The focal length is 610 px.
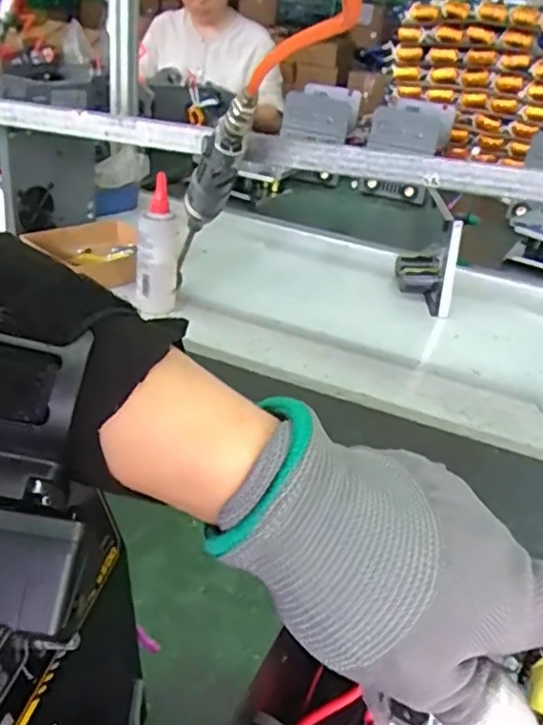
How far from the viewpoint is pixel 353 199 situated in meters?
1.373

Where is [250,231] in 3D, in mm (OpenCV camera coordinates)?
(-38, -235, 1100)

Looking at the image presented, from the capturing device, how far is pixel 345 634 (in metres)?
0.178

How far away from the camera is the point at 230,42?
1.669 meters

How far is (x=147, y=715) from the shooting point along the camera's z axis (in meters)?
0.369

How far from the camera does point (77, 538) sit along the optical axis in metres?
0.165

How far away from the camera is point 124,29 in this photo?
3.330 feet

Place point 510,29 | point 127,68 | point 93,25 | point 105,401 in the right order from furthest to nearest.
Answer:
point 93,25 > point 510,29 > point 127,68 > point 105,401

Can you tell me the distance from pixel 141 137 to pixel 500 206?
918 millimetres

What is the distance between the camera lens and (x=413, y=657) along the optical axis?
173mm

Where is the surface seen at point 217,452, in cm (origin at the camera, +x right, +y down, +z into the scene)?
(-1.5, 2.5, 17.1)

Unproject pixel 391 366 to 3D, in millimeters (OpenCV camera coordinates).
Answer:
(154, 5, 793)

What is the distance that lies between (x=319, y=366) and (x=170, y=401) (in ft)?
1.982

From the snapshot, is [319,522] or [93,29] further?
[93,29]

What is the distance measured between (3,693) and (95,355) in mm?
124

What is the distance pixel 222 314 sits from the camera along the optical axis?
2.807 feet

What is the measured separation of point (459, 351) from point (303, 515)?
0.738 m

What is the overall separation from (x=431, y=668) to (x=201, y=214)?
1.777 feet

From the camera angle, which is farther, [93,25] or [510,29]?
[93,25]

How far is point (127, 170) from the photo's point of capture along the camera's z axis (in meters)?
1.100

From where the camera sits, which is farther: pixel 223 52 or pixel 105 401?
pixel 223 52

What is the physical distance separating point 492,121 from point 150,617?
1504 millimetres

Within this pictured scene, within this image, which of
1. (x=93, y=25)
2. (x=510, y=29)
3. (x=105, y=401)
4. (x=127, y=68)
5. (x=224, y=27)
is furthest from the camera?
(x=93, y=25)
